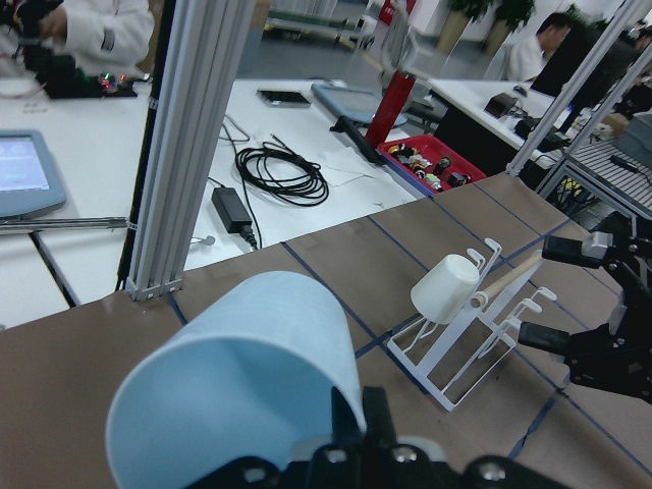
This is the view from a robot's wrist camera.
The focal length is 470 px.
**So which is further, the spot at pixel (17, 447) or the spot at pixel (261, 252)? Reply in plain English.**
The spot at pixel (261, 252), I'd say.

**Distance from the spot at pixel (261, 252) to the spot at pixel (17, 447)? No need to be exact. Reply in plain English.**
Best guess: 42 centimeters.

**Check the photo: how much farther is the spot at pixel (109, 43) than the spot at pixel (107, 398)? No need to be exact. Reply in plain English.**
It's 76 centimeters farther away.

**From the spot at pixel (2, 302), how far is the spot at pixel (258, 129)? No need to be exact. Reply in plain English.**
It's about 77 centimeters.

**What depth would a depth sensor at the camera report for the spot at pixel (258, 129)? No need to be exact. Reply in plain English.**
Depth: 125 centimeters.

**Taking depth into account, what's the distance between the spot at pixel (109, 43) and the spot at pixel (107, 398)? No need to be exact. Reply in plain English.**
Straight line: 110 centimeters.

